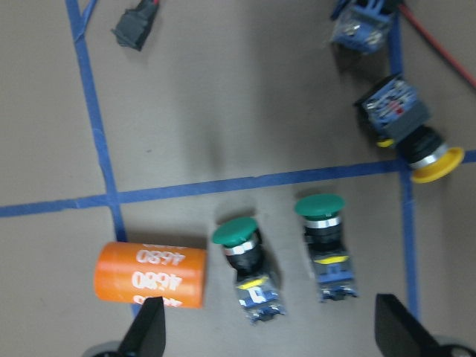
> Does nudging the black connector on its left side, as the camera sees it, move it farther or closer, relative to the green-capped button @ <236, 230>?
Closer
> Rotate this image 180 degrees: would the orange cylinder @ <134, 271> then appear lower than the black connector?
No
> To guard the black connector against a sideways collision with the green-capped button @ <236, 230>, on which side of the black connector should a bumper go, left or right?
Right
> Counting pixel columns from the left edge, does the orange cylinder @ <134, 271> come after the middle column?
No
